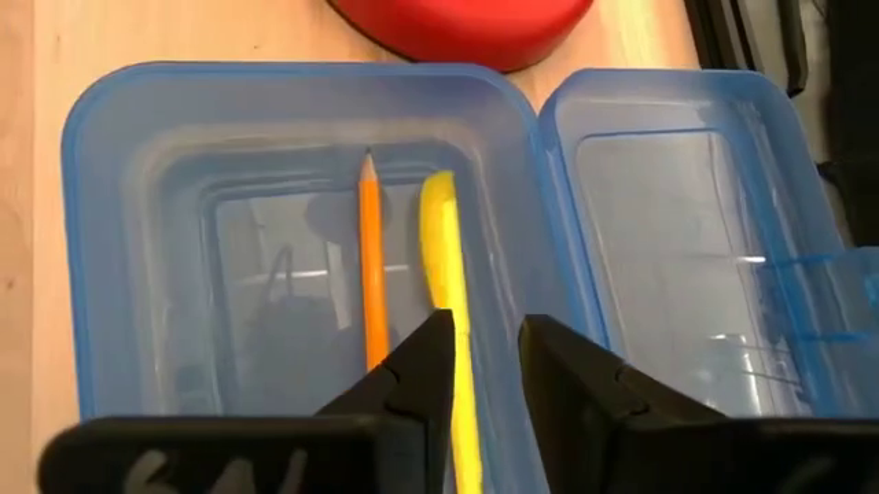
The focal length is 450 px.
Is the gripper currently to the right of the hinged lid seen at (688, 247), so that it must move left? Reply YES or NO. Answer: NO
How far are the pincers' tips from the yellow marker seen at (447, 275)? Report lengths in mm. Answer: That's about 56 mm.
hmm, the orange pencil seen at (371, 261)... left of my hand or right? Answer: That's left.
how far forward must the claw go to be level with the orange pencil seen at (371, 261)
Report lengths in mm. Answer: Still 52 mm.
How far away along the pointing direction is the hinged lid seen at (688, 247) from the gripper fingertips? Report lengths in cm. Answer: 10.4 cm ahead.
